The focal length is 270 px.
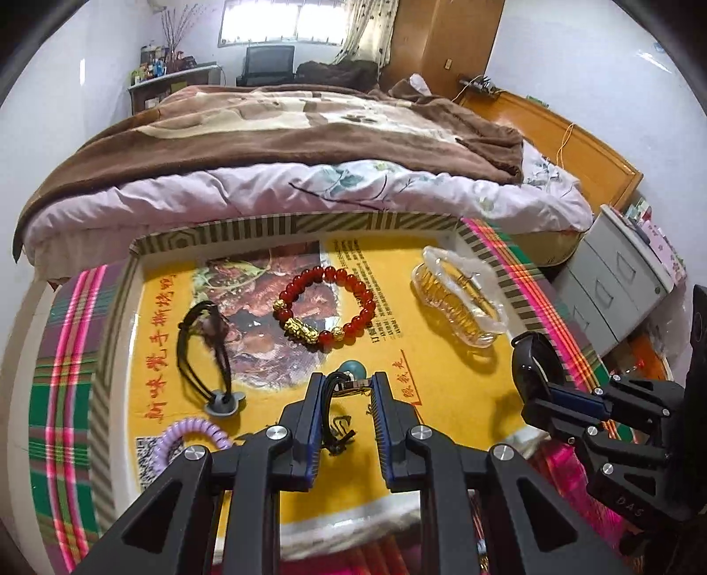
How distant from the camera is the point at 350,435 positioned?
0.15 m

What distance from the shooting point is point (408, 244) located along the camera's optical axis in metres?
0.27

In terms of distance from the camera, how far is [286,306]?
7.50 inches

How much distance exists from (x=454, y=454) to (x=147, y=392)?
180mm

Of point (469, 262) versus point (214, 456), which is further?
point (469, 262)

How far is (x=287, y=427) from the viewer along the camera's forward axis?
8.2 cm

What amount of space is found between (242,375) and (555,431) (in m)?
0.19

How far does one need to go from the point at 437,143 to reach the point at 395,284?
0.85 metres

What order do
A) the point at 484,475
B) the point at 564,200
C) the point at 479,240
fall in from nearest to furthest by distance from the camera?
the point at 484,475 < the point at 479,240 < the point at 564,200

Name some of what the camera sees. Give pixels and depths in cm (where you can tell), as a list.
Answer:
- clear bangle holder [458, 305]
- bed [283, 146]: 51.9 cm
- yellow-lined tray [283, 228]: 22.7 cm
- red bead bracelet [325, 305]
- lilac spiral band [190, 438]
- black cord necklace [206, 350]

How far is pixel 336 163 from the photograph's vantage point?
0.52m

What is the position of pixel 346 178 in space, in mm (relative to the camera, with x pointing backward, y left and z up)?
(-477, 7, 250)

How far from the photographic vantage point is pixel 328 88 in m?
1.32

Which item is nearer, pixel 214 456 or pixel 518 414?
pixel 214 456

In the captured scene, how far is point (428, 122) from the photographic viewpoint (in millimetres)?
1139

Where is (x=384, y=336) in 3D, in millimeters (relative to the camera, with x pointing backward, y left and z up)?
(-195, -25, -19)

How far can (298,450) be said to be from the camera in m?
0.08

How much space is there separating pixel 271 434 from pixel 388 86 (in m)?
2.61
